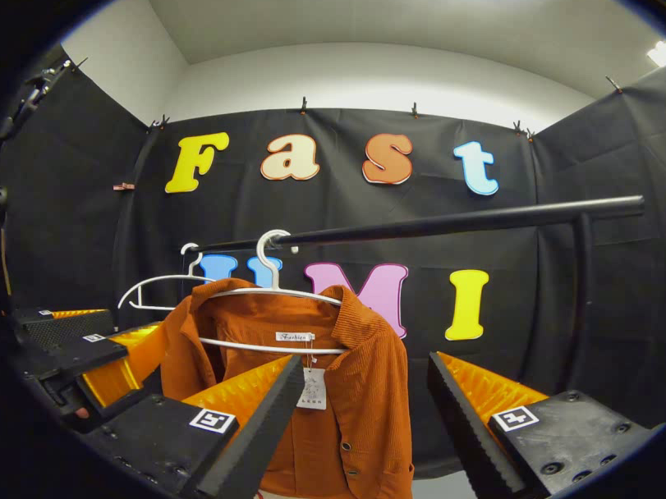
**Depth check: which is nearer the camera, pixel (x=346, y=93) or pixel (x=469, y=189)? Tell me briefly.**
I'd say pixel (x=469, y=189).

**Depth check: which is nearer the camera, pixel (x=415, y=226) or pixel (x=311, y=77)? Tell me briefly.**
I'd say pixel (x=415, y=226).

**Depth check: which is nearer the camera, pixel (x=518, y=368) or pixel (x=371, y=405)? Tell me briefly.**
I'd say pixel (x=371, y=405).

